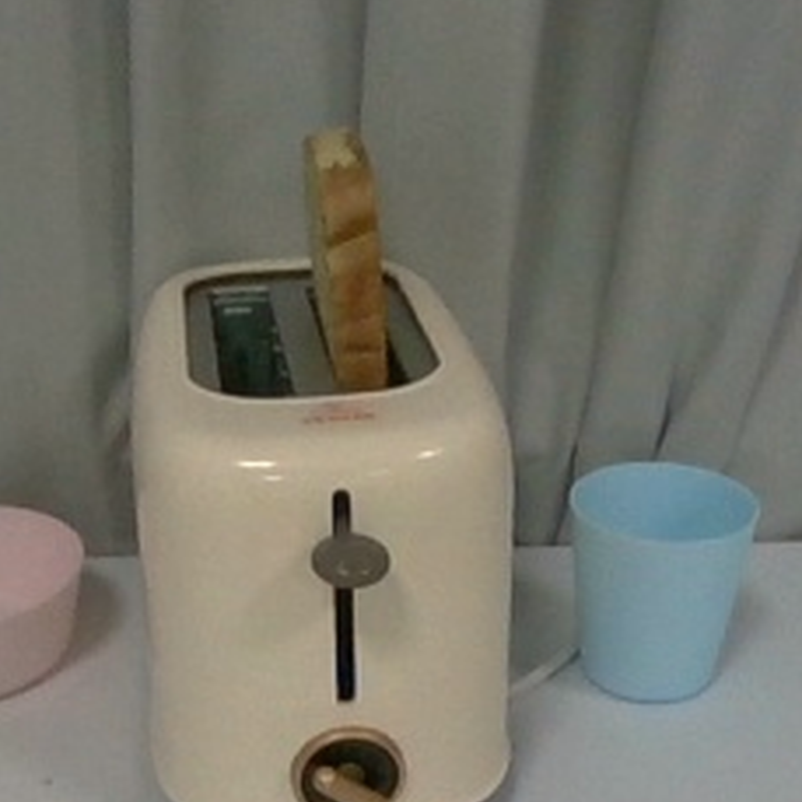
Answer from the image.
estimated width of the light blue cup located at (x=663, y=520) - 6.5 cm.
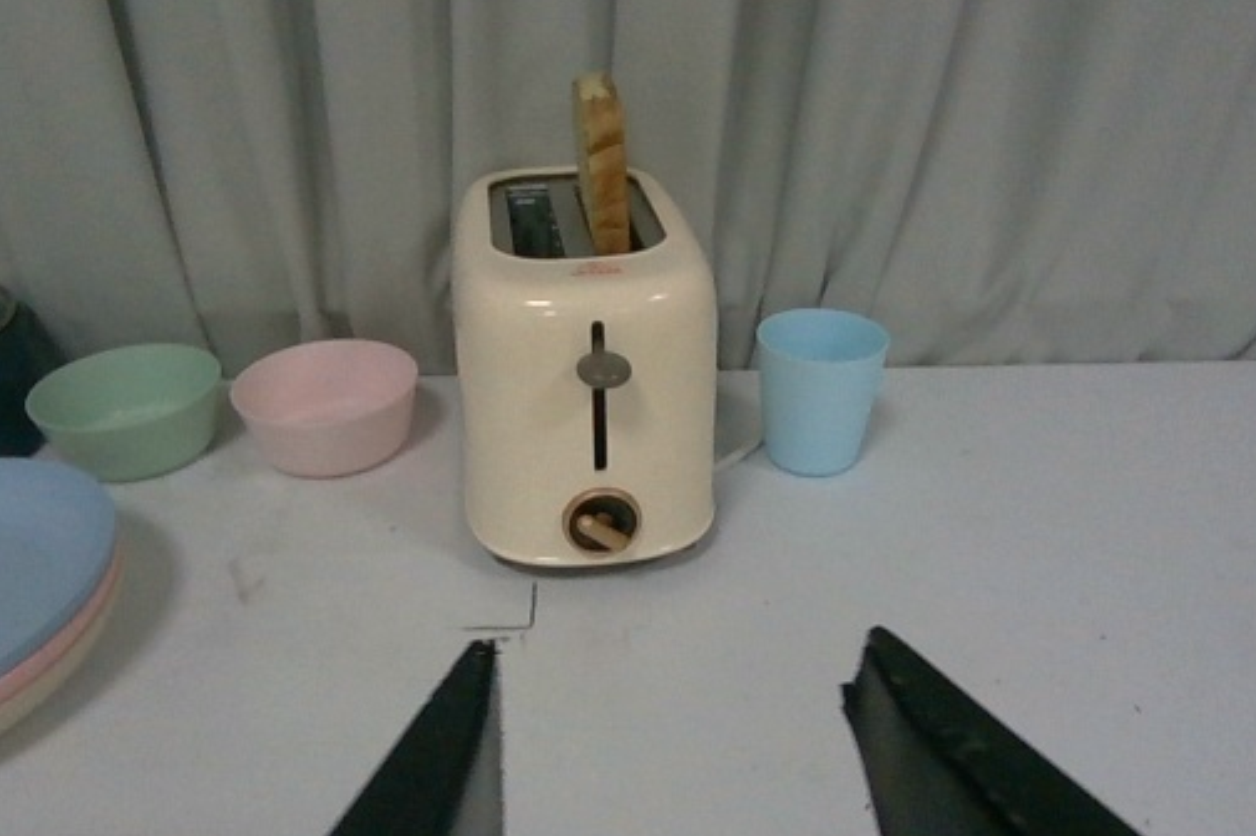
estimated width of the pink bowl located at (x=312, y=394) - 11.4 cm.
